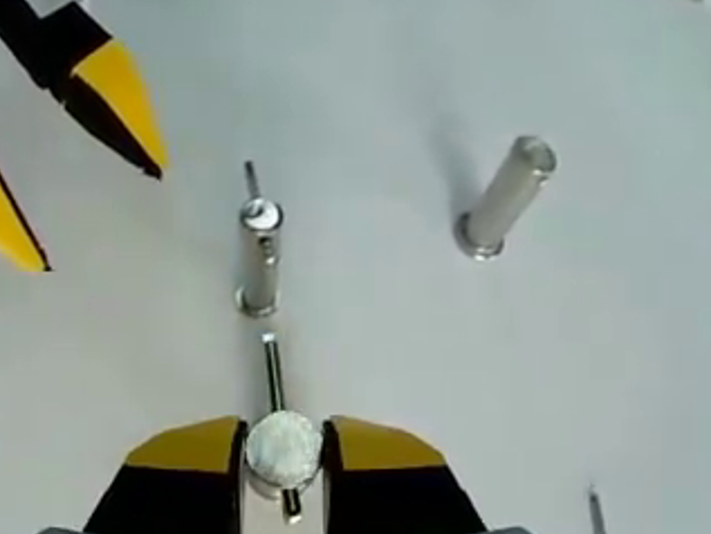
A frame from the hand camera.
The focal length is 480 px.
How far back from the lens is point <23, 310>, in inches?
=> About 6.6 in.
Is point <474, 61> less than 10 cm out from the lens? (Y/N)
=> N.
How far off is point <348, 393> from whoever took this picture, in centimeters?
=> About 18.4 cm.
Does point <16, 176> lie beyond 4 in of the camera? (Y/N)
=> Y.
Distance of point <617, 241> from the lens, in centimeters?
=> About 25.1 cm.
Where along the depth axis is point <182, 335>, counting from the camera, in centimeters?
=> About 18.0 cm.
